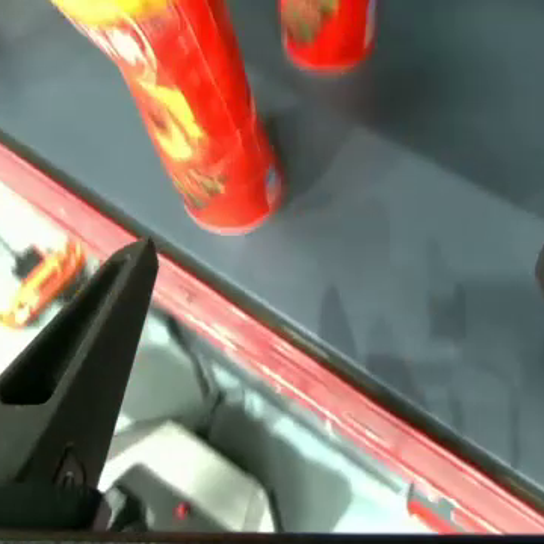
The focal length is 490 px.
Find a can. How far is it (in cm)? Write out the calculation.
Location: (325, 24)
Opposite edges: (283, 37), (374, 37)
Size in pixels = 374 − 283 = 91 px
Actual size ≈ 6.3 cm
Depth = focal length × actual size ÷ size in pixels = 490 × 6.3 ÷ 91 = 33.9 cm
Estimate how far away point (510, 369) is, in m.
0.271
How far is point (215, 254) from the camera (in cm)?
30.7
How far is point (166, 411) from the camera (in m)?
1.128
